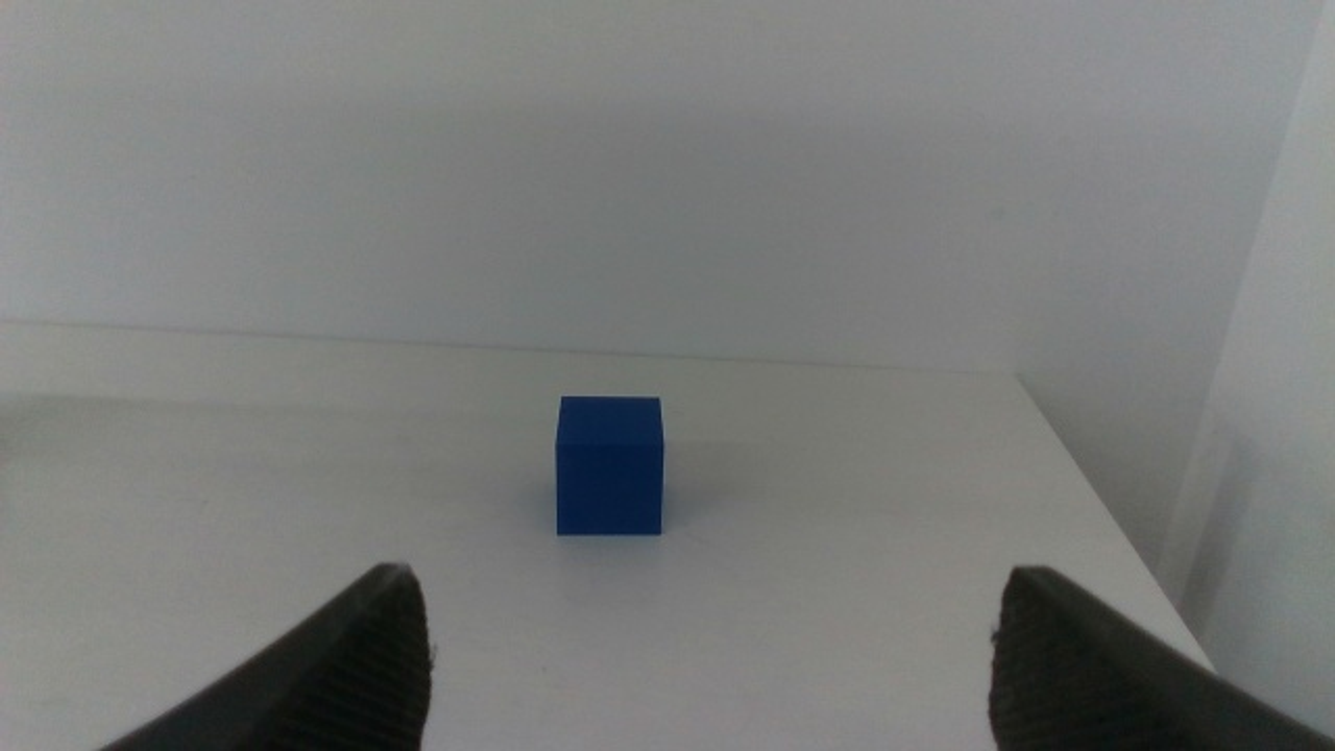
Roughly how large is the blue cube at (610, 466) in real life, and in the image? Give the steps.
Physical size: about 6.8 cm
Opposite edges: (610, 397), (610, 535)
Size in pixels = 535 - 397 = 138 px
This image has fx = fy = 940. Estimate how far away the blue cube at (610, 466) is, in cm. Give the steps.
Depth = focal length * physical size / size in pixels = 940 * 6.8 / 138 = 46.3 cm
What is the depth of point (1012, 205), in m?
0.611
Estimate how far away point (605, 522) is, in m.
0.451
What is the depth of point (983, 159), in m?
0.600
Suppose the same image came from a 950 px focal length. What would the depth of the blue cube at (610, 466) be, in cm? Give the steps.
Depth = focal length * physical size / size in pixels = 950 * 6.8 / 138 = 46.8 cm
